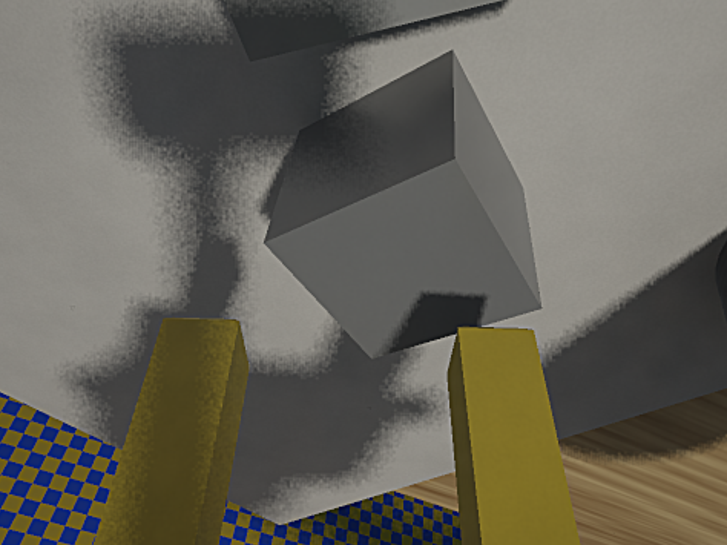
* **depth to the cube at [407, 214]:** 10.8cm.
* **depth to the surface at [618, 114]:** 13.6cm.
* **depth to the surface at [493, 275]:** 11.7cm.
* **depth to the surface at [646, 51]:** 12.5cm.
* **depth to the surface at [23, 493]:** 50.7cm.
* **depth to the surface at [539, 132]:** 14.1cm.
